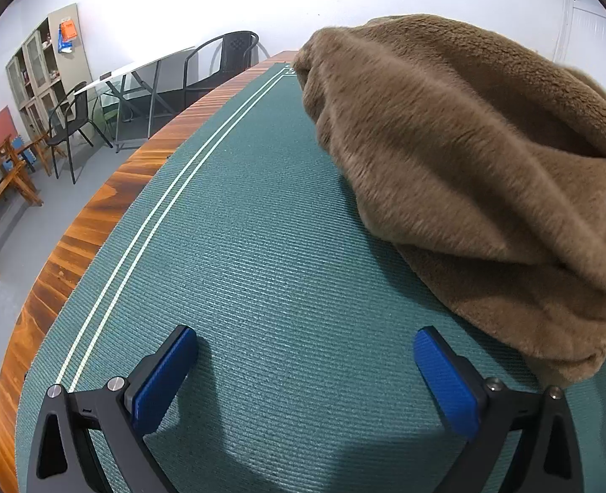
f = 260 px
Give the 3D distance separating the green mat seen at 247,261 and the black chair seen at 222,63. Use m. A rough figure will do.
Approx. 2.04 m
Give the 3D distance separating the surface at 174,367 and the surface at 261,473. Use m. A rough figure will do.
Approx. 0.05 m
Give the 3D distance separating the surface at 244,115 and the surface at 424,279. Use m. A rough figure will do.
Approx. 0.24 m
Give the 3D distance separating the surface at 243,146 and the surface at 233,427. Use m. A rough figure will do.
Approx. 0.20 m
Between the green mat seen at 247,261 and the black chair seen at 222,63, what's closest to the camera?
The green mat
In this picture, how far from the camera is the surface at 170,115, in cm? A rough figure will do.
Approx. 190 cm
